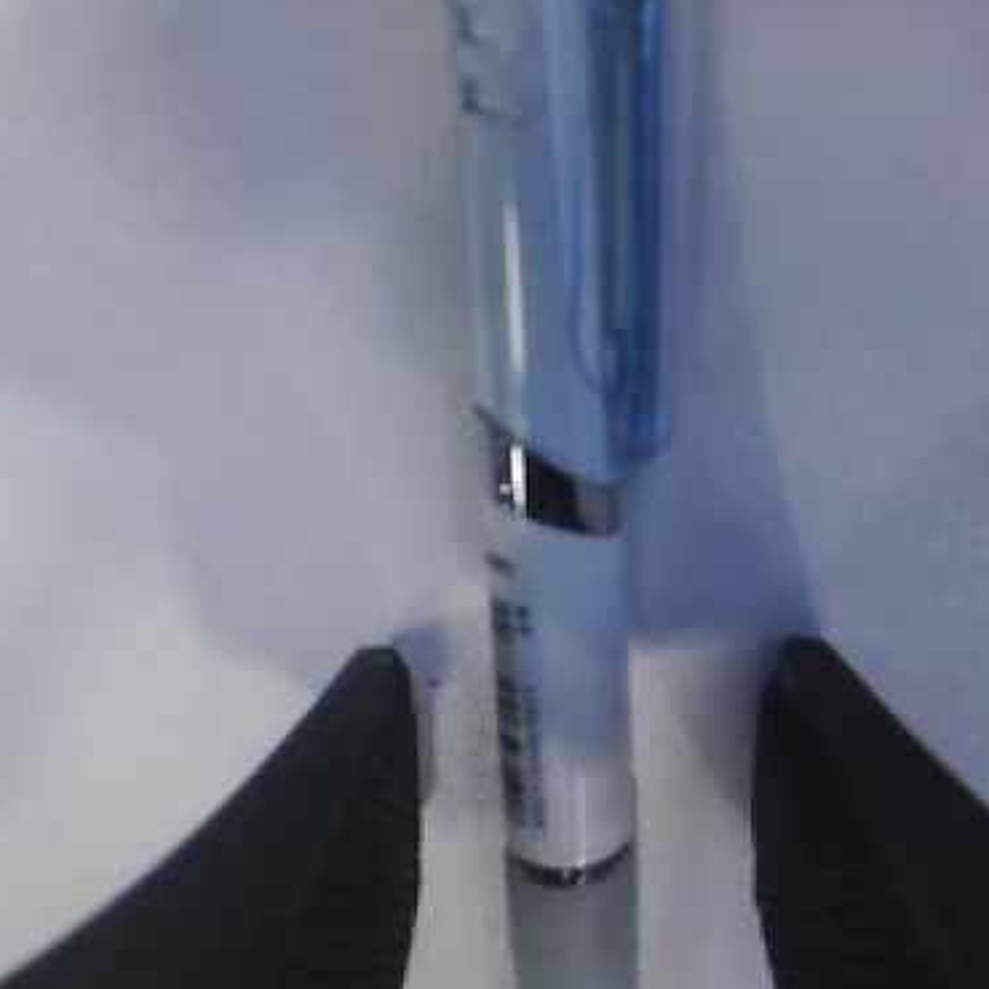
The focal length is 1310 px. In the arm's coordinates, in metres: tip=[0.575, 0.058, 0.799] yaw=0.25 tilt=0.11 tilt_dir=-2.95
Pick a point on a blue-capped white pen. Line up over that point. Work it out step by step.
Blue-capped white pen: pixel (562, 351)
Where the gripper would land: (577, 680)
Gap right in the picture ~ -0.001 m
Gap up in the picture ~ 0.036 m
Picture right, in the arm's axes = (cos(yaw), sin(yaw)) = (cos(0.25), sin(0.25)) = (0.969, 0.247)
Picture up, in the arm's axes = (-sin(yaw), cos(yaw)) = (-0.247, 0.969)
Move = gap right * picture right + gap up * picture up = -0.001 * (0.969, 0.247) + 0.036 * (-0.247, 0.969) = (-0.010, 0.035) m
New position = tip + move = (0.575, 0.058) + (-0.010, 0.035) = (0.565, 0.093) m
Length of the move = sqrt((-0.010)**2 + 0.035**2) = 0.036 m
Already lined up (within 0.02 m)? 0.036 >= 0.02, so no
